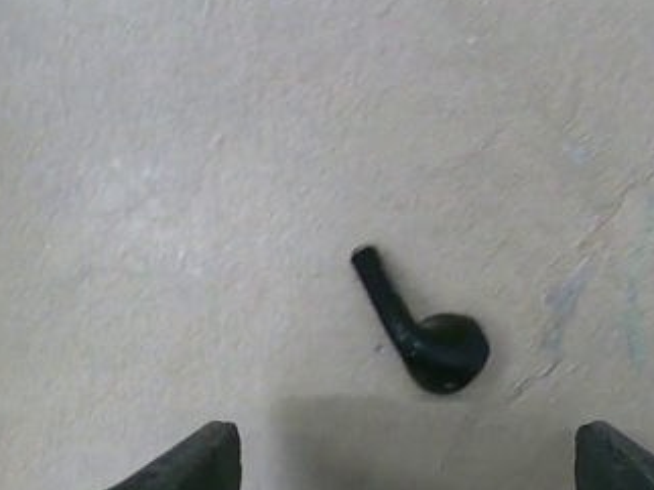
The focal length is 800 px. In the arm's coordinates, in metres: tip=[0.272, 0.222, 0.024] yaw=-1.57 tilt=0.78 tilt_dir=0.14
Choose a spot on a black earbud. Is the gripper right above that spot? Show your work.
Black earbud: at (443, 350)
Spot straight below the gripper: (416, 426)
Error right in the picture ≈ 0.007 m
Error up in the picture ≈ 0.017 m
Picture right, in the arm's axes = (cos(yaw), sin(yaw)) = (cos(-1.57), sin(-1.57)) = (0.001, -1.000)
Picture up, in the arm's axes = (-sin(yaw), cos(yaw)) = (1.000, 0.001)
Move = error right · picture right + error up · picture up = 0.007 · (0.001, -1.000) + 0.017 · (1.000, 0.001) = (0.017, -0.007) m
New position = tip + move = (0.272, 0.222) + (0.017, -0.007) = (0.289, 0.215) m
Length of the move = √(0.017² + (-0.007)²) = 0.018 m
Lined up (within 0.02 m)? 0.018 < 0.02, so yes
